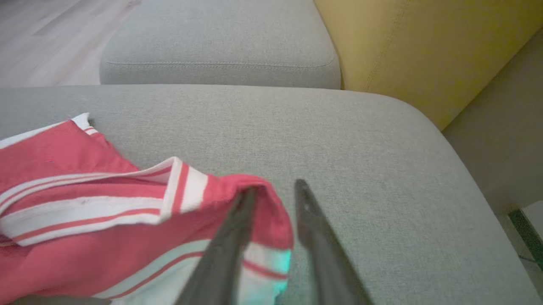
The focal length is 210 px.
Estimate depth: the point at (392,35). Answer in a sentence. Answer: The distance from the camera to the point at (392,35) is 37 cm.
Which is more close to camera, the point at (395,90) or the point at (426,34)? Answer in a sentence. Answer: Of the point at (426,34) and the point at (395,90), the one nearer the lens is the point at (426,34).
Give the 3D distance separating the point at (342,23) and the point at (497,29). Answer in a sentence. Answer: A string stretched from the point at (342,23) to the point at (497,29) would measure 30 cm.
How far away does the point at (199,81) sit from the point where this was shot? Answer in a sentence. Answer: Along the camera's viewing axis, the point at (199,81) is 44 cm out.
